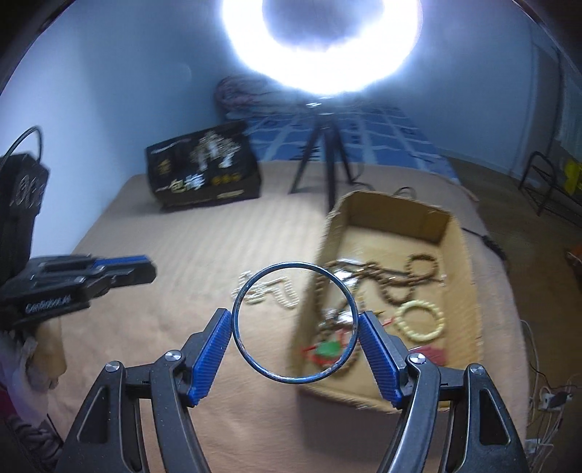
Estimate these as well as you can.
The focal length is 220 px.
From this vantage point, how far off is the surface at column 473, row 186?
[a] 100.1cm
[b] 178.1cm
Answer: a
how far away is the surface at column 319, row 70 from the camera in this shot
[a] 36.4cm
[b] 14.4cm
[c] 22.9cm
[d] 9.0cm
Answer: c
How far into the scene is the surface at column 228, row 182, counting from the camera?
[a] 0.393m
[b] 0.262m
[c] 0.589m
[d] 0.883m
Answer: a
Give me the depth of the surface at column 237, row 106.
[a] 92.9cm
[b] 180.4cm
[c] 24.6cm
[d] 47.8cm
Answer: a
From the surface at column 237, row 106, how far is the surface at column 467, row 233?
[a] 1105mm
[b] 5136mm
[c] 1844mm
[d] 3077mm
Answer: a
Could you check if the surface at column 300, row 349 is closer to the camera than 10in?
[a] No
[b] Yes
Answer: b
